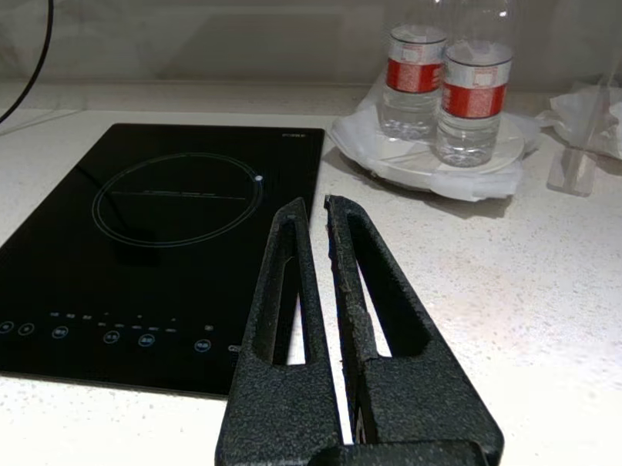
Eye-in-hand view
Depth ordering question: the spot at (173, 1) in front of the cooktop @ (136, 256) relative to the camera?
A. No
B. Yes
A
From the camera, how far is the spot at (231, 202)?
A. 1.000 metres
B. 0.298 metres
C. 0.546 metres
C
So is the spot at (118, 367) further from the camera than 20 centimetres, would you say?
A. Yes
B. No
A
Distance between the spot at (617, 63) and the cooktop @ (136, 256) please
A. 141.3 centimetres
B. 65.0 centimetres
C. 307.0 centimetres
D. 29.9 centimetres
B
